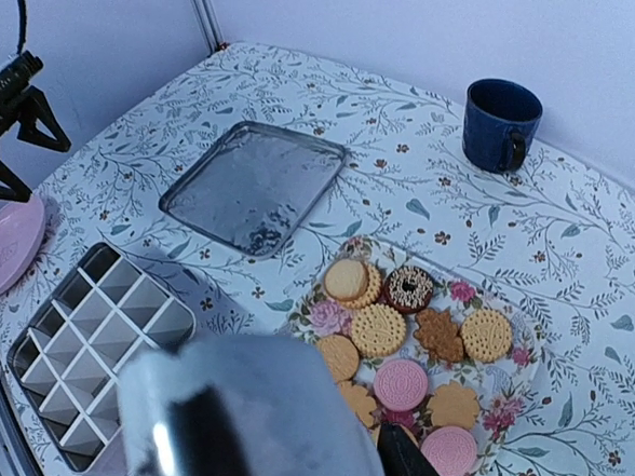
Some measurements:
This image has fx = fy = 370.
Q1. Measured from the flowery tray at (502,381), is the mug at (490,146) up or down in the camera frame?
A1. up

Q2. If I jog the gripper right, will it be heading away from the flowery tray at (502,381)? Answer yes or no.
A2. no

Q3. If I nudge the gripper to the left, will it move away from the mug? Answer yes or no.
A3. yes

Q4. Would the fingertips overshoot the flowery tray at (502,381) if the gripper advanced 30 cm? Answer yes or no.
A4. yes

